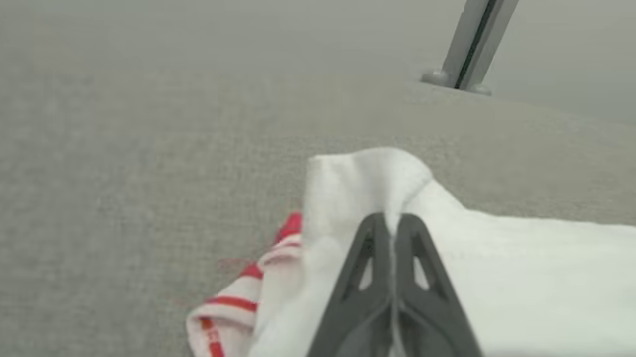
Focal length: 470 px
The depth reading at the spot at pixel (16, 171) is 20.6 cm.
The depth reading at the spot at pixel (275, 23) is 65.0 cm.
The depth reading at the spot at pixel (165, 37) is 33.2 cm.
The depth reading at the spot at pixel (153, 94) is 26.8 cm.
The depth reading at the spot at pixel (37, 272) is 17.0 cm.
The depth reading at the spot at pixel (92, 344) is 15.2 cm.
